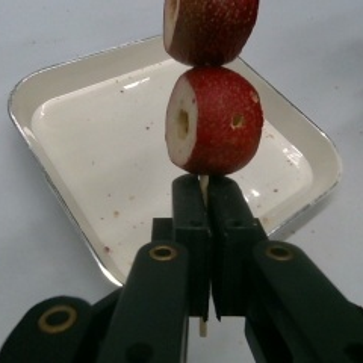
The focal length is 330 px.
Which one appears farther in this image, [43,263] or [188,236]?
[43,263]

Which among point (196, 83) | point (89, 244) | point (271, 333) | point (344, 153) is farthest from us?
point (344, 153)

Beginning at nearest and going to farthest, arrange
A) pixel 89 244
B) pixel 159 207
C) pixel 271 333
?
pixel 271 333 < pixel 89 244 < pixel 159 207

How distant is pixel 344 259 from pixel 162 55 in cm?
17.4

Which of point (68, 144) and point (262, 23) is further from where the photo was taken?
point (262, 23)

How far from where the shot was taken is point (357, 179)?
21.0 centimetres

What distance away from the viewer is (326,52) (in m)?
0.287

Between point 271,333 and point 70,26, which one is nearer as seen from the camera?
point 271,333

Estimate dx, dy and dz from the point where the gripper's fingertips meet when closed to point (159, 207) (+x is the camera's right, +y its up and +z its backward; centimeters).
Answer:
(-1.7, -0.7, -5.6)

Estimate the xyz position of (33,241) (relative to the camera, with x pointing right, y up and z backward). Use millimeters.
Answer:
(-69, -28, -150)

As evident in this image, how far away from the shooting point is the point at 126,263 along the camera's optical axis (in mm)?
150

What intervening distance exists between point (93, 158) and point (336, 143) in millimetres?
161

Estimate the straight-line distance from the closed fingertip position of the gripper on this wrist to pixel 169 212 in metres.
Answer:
0.058

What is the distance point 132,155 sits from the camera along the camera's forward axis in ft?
0.604

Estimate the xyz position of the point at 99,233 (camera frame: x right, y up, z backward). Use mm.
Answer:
(-40, -25, -156)

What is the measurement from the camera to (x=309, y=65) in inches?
10.68

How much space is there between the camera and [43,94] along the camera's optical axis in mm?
190

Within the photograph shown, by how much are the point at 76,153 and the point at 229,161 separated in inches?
4.53

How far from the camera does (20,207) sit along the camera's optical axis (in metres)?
0.158

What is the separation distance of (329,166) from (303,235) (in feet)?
0.144

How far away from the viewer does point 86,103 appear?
0.199 meters

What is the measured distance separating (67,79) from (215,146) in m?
0.146

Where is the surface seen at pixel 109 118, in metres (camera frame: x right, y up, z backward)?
(-0.043, 0.038, -0.195)

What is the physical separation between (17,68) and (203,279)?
199mm

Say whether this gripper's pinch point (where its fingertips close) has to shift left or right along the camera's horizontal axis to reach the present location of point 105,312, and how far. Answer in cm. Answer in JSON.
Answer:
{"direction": "left", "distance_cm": 2.0}

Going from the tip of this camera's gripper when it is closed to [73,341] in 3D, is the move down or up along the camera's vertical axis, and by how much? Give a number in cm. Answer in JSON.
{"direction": "down", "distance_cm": 1.8}

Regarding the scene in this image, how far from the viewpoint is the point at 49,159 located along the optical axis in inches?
6.78
